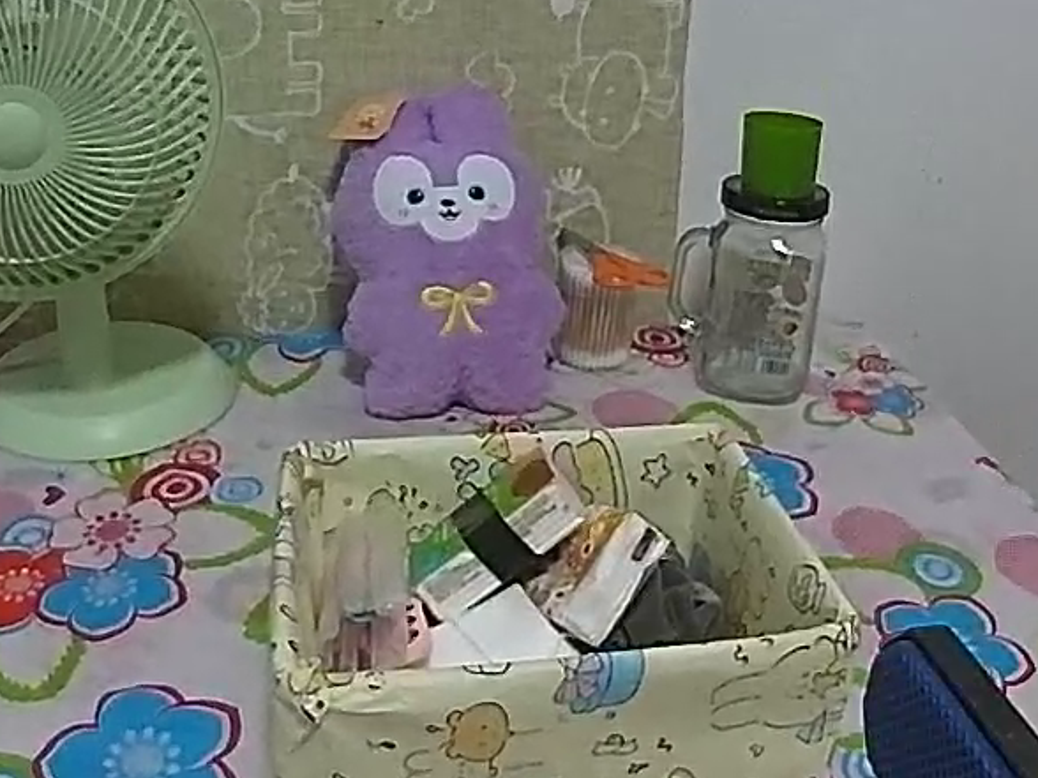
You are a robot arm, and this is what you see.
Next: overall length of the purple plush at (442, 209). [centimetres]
Somewhere around 21.1 cm.
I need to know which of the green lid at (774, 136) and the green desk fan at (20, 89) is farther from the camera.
It would be the green lid.
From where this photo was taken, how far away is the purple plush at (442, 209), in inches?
It's roughly 26.9 in from the lens.
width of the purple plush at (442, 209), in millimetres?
It measures about 125 mm.
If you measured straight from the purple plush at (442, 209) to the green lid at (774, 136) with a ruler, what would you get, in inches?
It's about 8.4 in.
